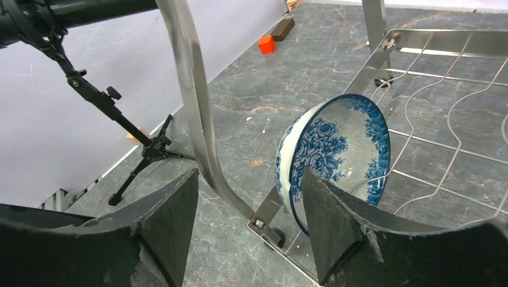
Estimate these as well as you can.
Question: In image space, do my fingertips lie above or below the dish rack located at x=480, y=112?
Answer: below

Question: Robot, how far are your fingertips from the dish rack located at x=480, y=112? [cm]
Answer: 28 cm

